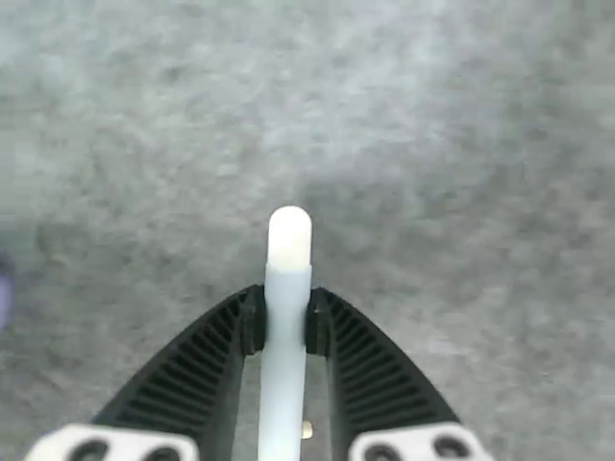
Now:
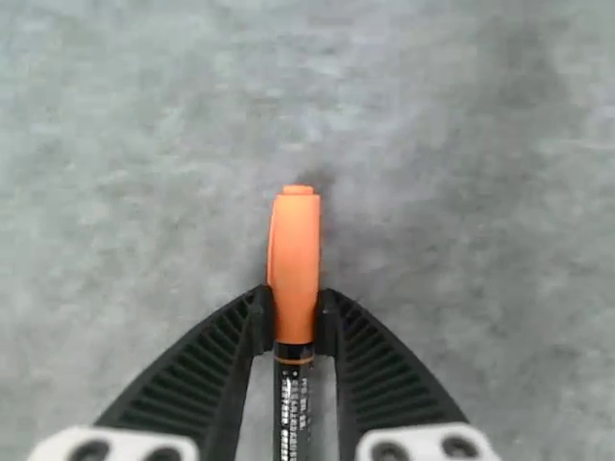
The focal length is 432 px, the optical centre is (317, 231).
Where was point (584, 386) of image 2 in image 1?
out of view
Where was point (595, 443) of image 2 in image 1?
out of view
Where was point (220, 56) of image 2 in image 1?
out of view
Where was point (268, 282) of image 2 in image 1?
moved
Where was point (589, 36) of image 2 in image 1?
out of view
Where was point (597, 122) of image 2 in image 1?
out of view
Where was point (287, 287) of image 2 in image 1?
moved
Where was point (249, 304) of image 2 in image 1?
on the gripper
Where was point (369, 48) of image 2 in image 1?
out of view
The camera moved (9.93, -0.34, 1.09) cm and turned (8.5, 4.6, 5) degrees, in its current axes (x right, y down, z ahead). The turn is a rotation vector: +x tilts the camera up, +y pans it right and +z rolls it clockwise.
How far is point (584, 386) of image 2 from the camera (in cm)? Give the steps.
In image 1: out of view, so can't triangulate
Depth by eye: about 13.1 cm
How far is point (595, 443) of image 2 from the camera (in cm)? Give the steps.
In image 1: out of view, so can't triangulate
Depth by eye: about 13.3 cm
